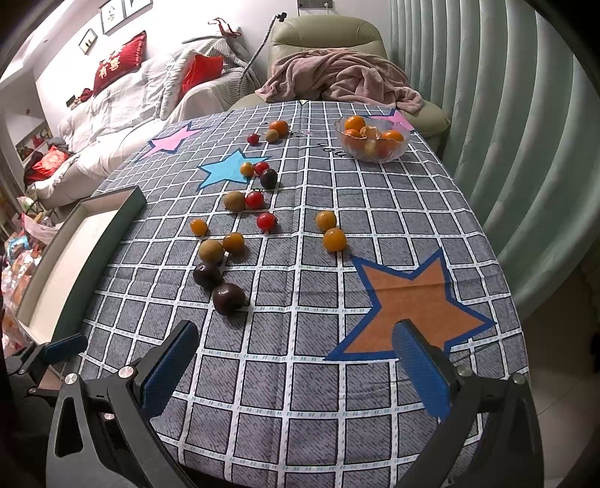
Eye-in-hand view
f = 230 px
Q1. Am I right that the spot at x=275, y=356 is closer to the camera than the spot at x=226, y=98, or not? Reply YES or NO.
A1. YES

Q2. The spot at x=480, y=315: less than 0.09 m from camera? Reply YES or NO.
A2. NO

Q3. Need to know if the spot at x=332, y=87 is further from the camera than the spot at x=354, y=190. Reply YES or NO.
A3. YES

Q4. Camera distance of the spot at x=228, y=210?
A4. 0.282 m

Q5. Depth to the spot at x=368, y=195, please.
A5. 0.277 m

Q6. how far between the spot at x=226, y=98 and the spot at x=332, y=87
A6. 0.505 m

